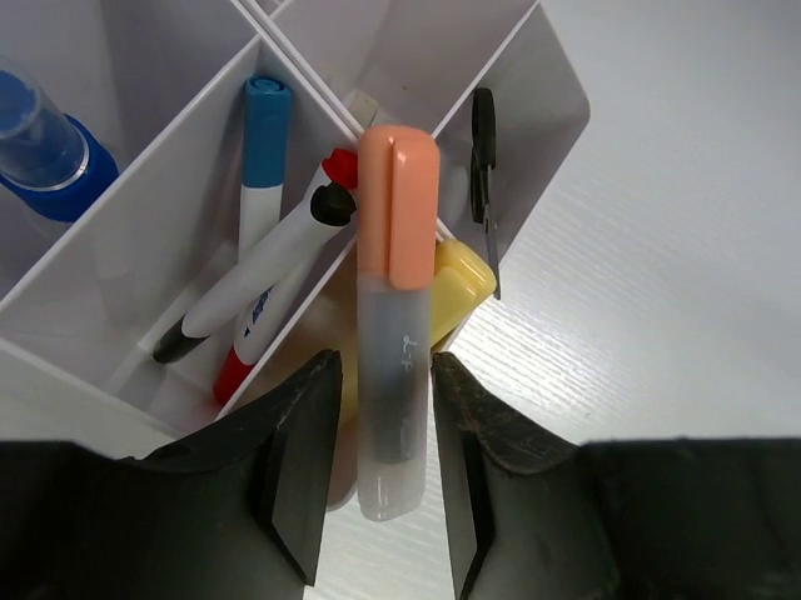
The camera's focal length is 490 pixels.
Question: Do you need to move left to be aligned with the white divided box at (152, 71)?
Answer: Yes.

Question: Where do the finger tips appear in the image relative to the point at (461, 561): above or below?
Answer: Above.

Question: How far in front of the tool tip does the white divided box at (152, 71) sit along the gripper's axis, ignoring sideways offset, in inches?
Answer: Approximately 2.7 inches.

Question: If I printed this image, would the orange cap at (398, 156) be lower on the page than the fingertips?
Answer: No.

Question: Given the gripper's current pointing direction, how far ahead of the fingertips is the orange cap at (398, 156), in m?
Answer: Approximately 0.024 metres.

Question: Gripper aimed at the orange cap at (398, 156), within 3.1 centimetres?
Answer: No.

